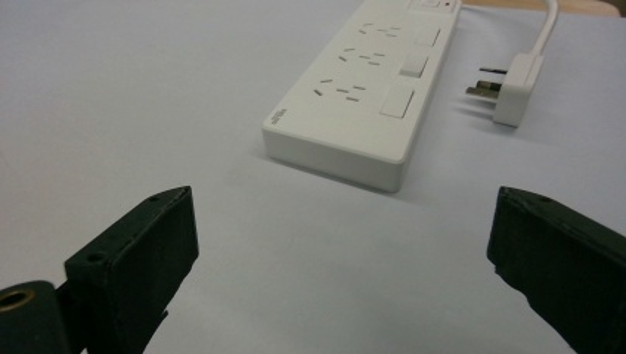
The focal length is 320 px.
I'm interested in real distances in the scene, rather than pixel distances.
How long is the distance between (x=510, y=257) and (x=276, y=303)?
0.099 metres

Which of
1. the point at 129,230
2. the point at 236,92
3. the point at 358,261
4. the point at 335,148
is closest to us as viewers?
the point at 129,230

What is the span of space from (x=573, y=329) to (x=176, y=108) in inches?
10.12

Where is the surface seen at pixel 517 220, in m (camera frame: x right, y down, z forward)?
(0.052, 0.011, 0.080)

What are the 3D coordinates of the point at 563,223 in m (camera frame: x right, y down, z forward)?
(0.055, 0.010, 0.070)

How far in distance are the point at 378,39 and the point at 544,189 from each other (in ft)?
0.505

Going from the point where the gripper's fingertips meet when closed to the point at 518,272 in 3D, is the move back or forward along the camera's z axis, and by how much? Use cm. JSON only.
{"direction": "back", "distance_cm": 3.2}

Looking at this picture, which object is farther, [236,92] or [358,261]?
[236,92]

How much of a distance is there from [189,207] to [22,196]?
184 millimetres

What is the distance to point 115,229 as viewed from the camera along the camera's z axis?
69 millimetres

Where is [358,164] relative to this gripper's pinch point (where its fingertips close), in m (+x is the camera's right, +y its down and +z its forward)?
(0.016, -0.013, 0.065)

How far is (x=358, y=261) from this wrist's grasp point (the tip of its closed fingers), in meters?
0.057

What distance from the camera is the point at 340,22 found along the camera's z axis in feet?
1.067

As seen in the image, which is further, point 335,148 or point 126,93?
point 126,93

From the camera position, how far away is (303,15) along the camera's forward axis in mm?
343

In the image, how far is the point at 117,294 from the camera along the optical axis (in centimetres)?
6.0

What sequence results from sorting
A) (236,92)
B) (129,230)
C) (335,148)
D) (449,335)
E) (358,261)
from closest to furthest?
(129,230) → (449,335) → (358,261) → (335,148) → (236,92)

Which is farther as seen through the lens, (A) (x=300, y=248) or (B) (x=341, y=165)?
(B) (x=341, y=165)

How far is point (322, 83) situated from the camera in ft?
0.702

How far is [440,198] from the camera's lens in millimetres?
177

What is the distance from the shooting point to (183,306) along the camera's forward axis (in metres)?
0.147

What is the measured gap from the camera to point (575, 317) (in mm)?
67

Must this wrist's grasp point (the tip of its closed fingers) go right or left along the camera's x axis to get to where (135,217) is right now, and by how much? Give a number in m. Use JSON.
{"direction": "left", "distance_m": 0.050}

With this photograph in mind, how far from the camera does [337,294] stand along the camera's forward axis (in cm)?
14.6

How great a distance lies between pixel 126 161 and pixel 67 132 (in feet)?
0.230

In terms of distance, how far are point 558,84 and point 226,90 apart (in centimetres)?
25.3

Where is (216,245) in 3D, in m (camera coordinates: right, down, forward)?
(-0.050, 0.036, 0.167)
